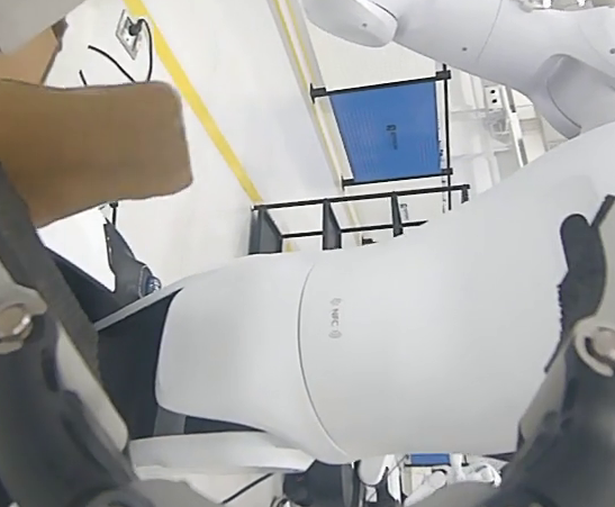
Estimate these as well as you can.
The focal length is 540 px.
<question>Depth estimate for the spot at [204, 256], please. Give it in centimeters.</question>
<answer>225.5 centimeters</answer>
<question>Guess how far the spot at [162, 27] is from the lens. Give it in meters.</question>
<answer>1.963 meters</answer>
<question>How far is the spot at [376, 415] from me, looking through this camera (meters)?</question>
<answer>0.506 meters</answer>
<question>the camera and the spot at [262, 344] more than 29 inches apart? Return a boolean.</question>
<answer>false</answer>
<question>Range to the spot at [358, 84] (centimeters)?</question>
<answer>418.1 centimeters</answer>
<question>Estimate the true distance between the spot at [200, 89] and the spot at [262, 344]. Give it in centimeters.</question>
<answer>196.8 centimeters</answer>
